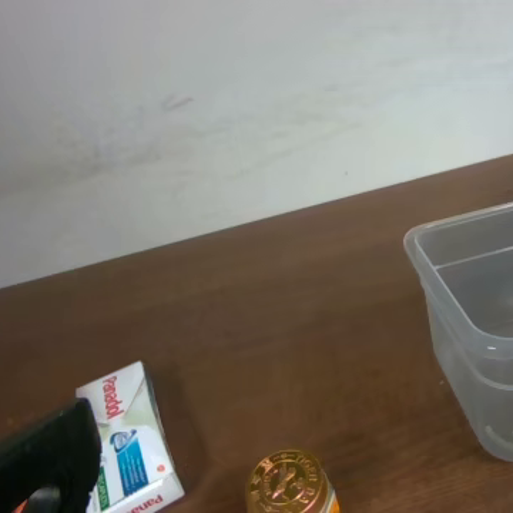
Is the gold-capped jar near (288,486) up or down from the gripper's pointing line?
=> down
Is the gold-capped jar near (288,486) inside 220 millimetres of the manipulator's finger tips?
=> yep
